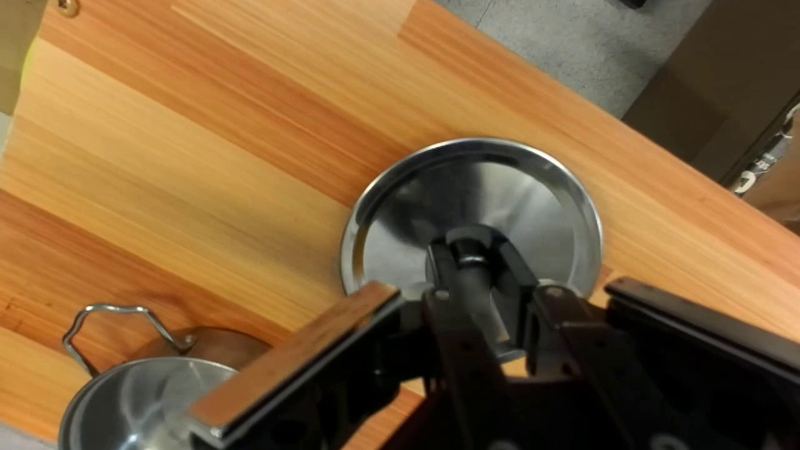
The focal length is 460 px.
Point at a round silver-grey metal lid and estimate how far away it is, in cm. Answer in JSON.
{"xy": [500, 194], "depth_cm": 16.6}
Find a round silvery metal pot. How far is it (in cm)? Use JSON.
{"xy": [134, 400], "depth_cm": 16.7}
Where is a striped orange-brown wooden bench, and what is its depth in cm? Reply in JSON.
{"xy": [206, 150], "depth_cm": 16.4}
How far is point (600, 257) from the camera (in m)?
0.172
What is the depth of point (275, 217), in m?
0.172
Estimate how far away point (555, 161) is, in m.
0.160
